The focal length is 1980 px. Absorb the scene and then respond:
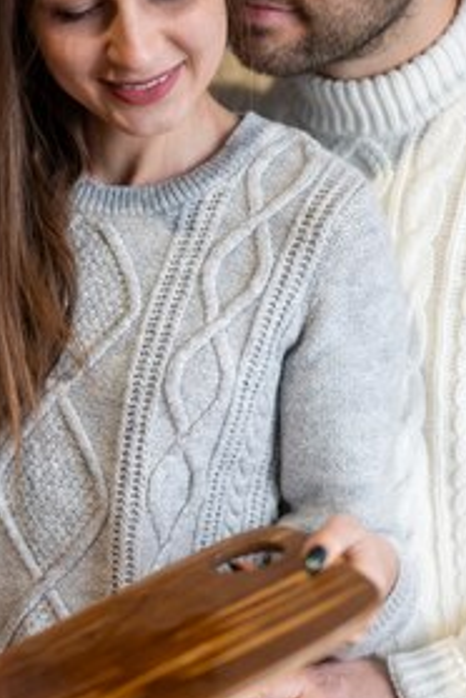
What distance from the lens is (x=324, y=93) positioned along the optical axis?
1.64m

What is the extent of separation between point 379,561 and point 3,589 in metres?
0.32

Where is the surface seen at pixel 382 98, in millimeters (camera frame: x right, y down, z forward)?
(121, -204, 1618)

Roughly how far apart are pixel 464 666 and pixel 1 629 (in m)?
0.35

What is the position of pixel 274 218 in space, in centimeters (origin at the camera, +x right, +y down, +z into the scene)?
(3, -9, 142)

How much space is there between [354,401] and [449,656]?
0.23 metres

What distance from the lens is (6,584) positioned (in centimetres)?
142

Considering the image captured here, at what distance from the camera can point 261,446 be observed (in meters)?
1.42

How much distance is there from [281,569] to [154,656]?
3.8 inches

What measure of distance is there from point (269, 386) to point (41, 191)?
0.73 feet

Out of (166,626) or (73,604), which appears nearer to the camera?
(166,626)

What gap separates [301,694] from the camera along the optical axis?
1406 millimetres

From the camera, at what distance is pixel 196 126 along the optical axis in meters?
1.47

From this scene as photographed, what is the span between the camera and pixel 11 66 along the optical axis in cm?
141

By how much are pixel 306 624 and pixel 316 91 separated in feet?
2.27

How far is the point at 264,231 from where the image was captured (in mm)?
1417

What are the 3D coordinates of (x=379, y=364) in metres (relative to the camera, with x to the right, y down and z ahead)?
(0.10, 0.01, 1.42)

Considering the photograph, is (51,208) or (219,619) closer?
(219,619)

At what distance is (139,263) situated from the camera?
1433 mm

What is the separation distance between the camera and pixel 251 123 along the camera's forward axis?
58.2 inches

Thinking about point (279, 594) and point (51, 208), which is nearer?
point (279, 594)
